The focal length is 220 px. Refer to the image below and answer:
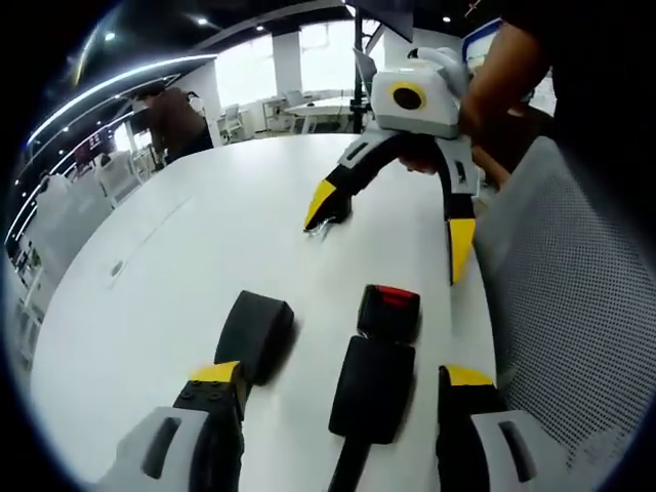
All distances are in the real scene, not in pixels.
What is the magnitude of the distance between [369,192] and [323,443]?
13.66 inches

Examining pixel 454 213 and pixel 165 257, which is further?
pixel 165 257

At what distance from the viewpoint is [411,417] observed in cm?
13.0

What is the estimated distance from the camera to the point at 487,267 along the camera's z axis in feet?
0.792

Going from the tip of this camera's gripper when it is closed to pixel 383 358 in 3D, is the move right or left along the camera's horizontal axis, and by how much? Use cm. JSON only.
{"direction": "right", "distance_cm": 2.8}

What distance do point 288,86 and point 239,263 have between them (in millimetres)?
4816

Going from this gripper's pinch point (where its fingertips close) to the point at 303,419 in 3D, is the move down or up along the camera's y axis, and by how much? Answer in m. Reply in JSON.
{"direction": "down", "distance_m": 0.063}

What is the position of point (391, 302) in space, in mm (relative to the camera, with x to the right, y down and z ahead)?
(42, 34, 171)

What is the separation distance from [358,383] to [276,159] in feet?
1.748

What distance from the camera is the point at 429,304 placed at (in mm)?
200

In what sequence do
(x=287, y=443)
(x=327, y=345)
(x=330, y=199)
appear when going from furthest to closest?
(x=330, y=199) → (x=327, y=345) → (x=287, y=443)

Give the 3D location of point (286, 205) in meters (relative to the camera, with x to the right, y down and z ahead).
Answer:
(-0.083, -0.090, 0.332)

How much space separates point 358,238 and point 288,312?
0.443 ft

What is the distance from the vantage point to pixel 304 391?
5.92 inches

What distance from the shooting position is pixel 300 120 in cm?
205.8

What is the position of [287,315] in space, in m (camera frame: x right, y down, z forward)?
(-0.043, 0.045, 0.177)

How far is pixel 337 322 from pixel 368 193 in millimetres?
233

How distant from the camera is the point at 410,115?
0.146 metres

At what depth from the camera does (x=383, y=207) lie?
31.6 cm

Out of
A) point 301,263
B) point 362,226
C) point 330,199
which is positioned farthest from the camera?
point 362,226

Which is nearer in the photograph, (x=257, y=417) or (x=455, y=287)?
(x=257, y=417)

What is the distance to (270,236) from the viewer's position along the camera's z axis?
281mm

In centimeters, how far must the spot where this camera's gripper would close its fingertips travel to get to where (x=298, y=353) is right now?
7.2

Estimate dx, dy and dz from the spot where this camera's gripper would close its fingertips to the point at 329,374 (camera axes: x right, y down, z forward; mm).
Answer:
(-11, 33, 45)

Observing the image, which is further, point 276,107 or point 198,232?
point 276,107

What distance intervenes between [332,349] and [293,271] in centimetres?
10.0

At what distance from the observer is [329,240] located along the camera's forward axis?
26.9 cm
